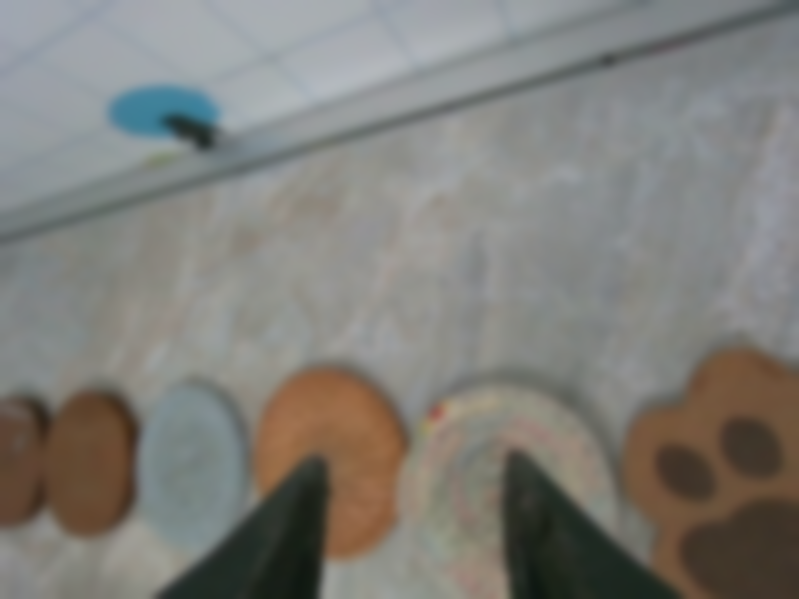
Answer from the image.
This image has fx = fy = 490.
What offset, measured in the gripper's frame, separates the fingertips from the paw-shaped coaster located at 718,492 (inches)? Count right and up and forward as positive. [4.9, -3.2, 2.9]
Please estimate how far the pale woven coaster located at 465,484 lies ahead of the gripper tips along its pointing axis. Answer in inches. 4.2
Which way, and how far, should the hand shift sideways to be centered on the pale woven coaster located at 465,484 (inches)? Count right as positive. 1.0
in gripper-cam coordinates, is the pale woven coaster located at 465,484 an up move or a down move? down
